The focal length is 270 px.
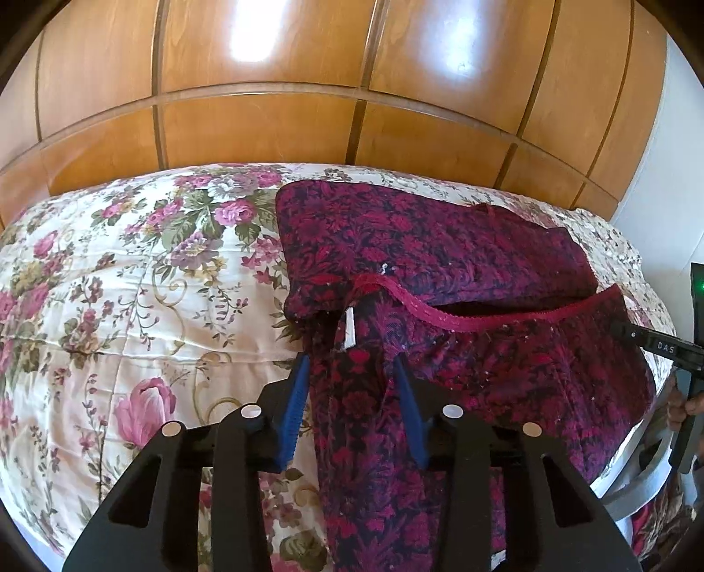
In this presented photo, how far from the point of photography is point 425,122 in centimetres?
46.7

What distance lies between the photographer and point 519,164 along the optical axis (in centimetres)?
56.0

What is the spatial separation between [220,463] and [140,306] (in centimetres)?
21.7

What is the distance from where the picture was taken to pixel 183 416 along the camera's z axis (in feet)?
0.47

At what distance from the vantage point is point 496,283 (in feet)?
0.66

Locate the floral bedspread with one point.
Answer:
(110,273)

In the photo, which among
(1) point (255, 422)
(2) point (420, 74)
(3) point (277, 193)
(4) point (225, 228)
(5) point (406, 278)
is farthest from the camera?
(2) point (420, 74)

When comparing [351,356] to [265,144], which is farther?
[265,144]

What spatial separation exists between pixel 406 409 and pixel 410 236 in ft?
0.50

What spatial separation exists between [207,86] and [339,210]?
409 mm

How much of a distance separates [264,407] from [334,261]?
0.12 metres

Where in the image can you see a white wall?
(660, 176)

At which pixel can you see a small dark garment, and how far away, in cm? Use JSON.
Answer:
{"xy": [440, 247], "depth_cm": 21.2}

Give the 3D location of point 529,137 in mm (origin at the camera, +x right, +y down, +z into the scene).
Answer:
(454, -398, 497)

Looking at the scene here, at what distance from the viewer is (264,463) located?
0.204ft

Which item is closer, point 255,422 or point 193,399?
point 255,422

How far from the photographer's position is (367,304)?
0.15 meters

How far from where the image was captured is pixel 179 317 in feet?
0.65

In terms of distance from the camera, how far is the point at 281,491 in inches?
4.92

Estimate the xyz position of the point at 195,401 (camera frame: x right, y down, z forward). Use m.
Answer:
(-0.108, 0.074, 0.153)

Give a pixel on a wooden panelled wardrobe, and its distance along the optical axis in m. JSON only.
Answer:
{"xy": [308, 79], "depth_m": 0.370}
